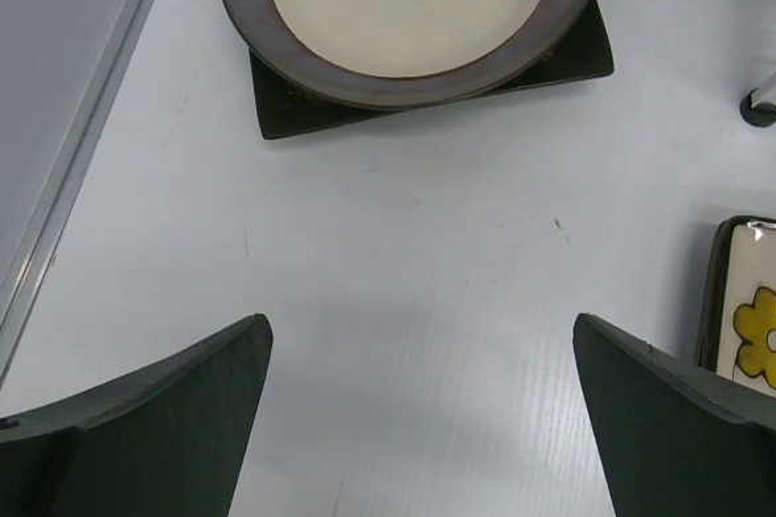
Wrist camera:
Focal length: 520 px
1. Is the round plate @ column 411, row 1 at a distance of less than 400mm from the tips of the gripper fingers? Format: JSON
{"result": true}
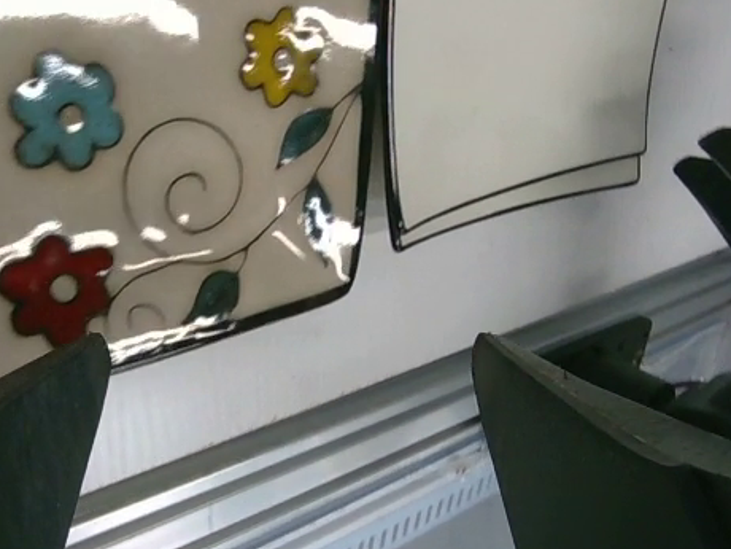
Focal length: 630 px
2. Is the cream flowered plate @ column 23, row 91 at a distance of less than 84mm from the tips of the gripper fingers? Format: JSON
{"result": false}
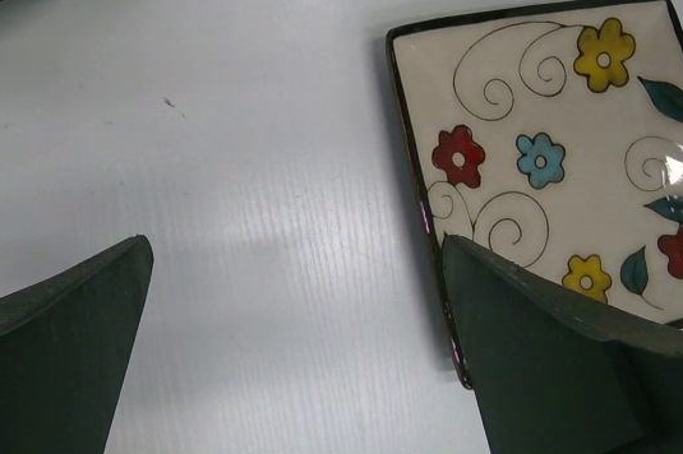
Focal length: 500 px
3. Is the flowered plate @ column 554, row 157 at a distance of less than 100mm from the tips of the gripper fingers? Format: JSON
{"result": false}
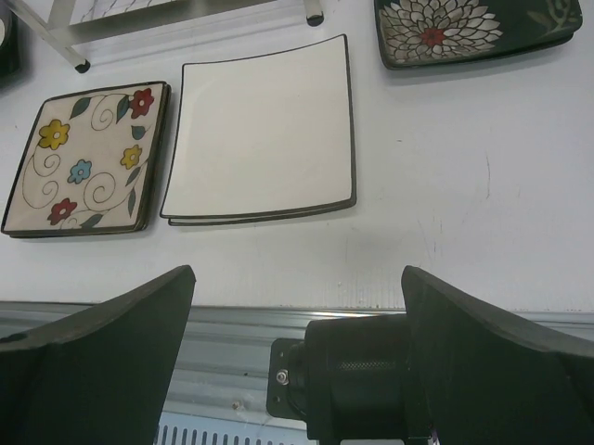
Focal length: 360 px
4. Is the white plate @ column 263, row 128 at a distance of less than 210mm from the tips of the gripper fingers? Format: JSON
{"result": false}
